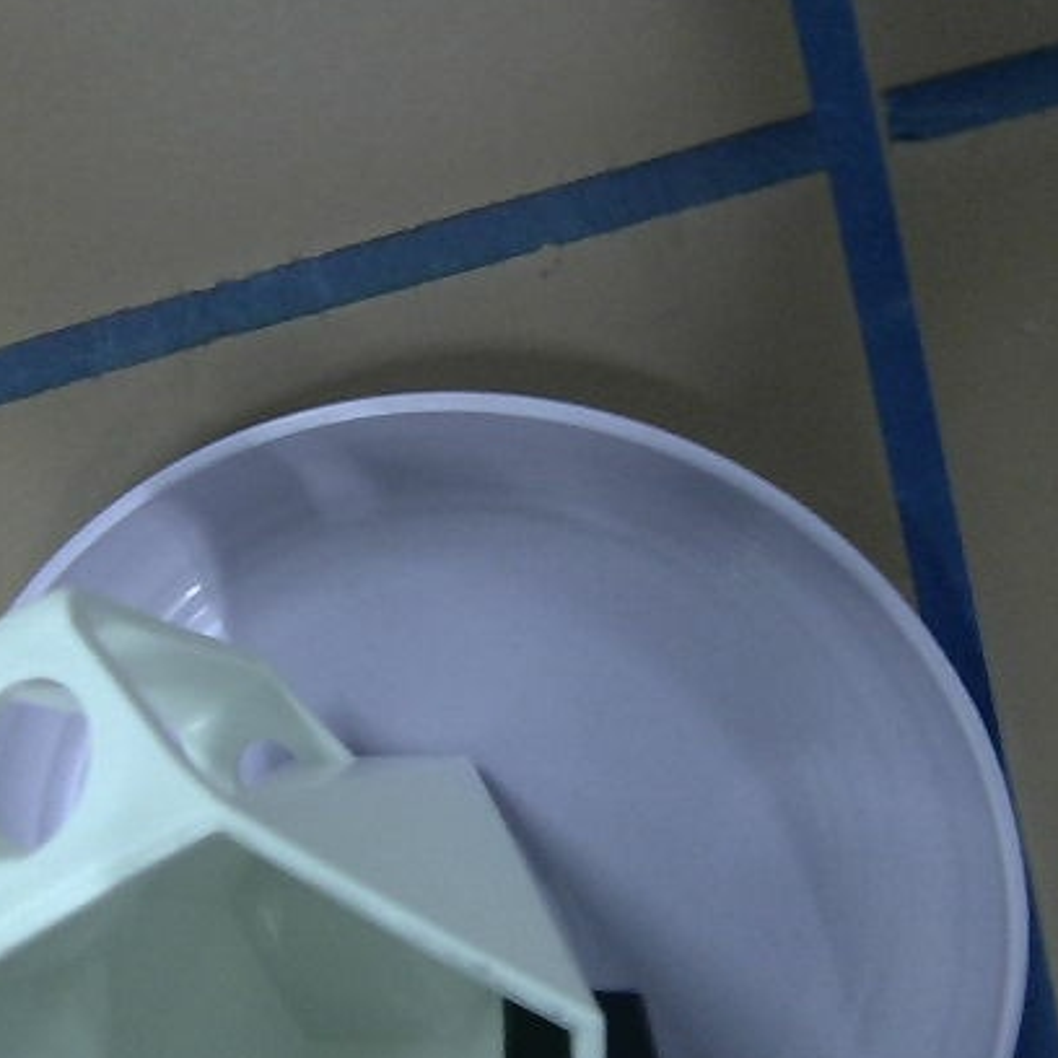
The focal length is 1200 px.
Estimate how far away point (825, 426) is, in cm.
21.8
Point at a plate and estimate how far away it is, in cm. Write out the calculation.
Location: (724, 737)
Endpoints: (260, 429), (1015, 1033)
Size in pixels = √((1015 − 260)² + (1033 − 429)²) = 967 px
True size ≈ 16.8 cm
Depth = focal length × true size / size in pixels = 1200 × 16.8 / 967 = 20.8 cm
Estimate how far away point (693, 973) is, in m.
0.23
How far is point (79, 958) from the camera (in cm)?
15.7
